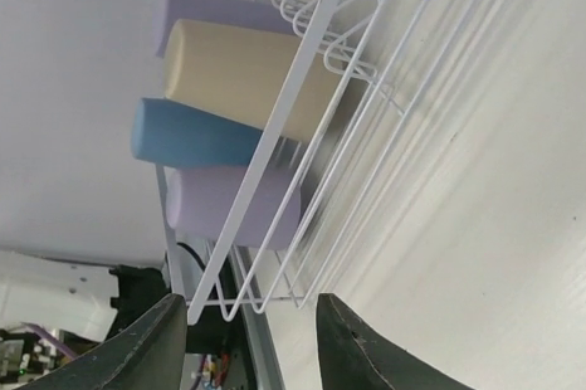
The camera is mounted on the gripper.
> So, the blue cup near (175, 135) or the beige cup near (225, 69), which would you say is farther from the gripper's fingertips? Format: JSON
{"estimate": "blue cup"}
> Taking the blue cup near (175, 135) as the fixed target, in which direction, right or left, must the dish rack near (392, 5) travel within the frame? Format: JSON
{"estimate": "left"}
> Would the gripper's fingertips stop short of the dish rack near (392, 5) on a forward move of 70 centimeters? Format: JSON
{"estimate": false}
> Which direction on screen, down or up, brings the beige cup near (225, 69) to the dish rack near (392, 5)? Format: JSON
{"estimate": "up"}
